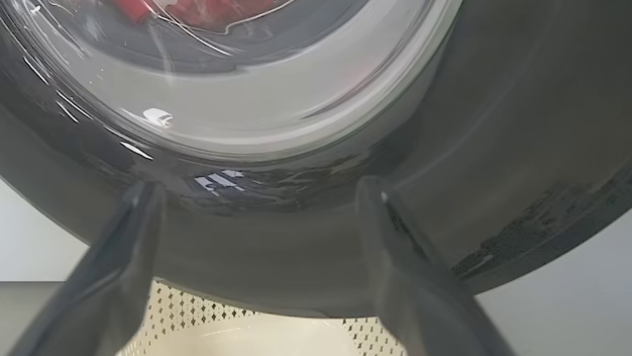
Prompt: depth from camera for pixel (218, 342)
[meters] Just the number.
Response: 0.552

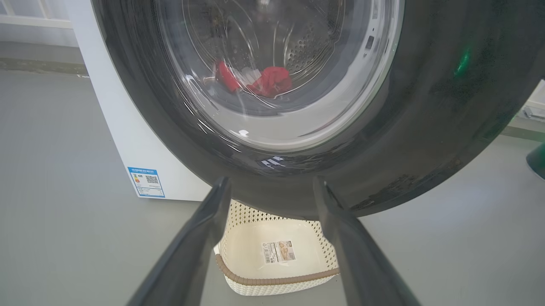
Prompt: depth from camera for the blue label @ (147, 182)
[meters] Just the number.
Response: 0.485

